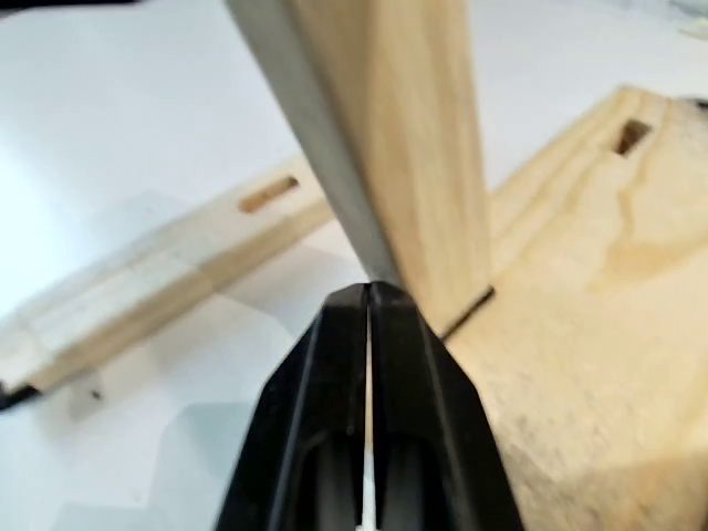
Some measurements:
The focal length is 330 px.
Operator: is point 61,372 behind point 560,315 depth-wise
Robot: yes
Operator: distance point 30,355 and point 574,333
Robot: 196mm
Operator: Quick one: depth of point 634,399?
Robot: 104mm
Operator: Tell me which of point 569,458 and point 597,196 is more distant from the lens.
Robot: point 597,196
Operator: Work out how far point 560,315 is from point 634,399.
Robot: 34mm
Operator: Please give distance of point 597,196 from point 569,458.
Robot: 105mm
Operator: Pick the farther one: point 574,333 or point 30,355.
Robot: point 30,355
